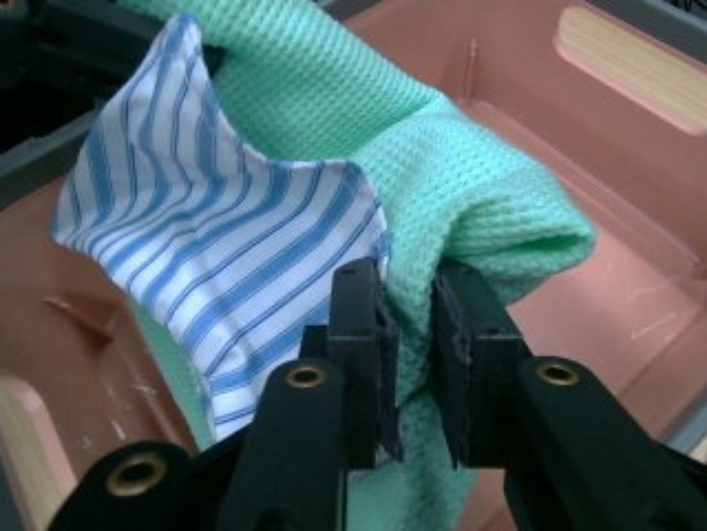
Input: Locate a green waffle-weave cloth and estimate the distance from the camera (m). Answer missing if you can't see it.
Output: (416, 142), 0.102 metres
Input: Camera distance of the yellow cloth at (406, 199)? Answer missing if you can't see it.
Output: missing
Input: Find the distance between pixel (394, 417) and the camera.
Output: 0.084 metres.
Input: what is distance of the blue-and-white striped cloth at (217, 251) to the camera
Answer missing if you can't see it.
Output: 0.114 metres.
